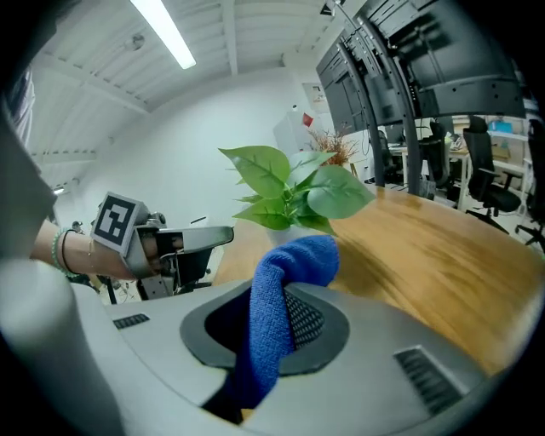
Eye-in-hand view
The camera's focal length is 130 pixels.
Query: Find the distance between the spot at (386, 258) and the spot at (311, 102). (Unit: inches) Round it. Reply in plain English.
Result: Straight-line distance, the spot at (386, 258) to the spot at (311, 102): 96 inches.
Query: What's the length of the vector from the spot at (207, 211) to the spot at (232, 284)? (Unit: inches) Round it. Reply in plain English.
Result: In the real scene, the spot at (207, 211) and the spot at (232, 284) are separated by 88 inches, point to point.
Query: please estimate depth for the spot at (207, 211)
(Unit: inches) Round it. Reply in plain English.
Result: From the lens, the spot at (207, 211) is about 80 inches away.
Query: Say which is nearer to the lens: the spot at (232, 284) or the spot at (311, 102). Reply in plain English.
Result: Weighing the spot at (232, 284) against the spot at (311, 102) for camera distance, the nearer is the spot at (232, 284).
Query: In terms of distance from the camera, does the spot at (292, 133) exceed the spot at (386, 258)? (Y/N)
Result: Y.
Query: The spot at (265, 202) vs the spot at (243, 232), which is nearer the lens? Reply in plain English.
Result: Depth-wise, of the spot at (265, 202) and the spot at (243, 232), the nearer is the spot at (265, 202).
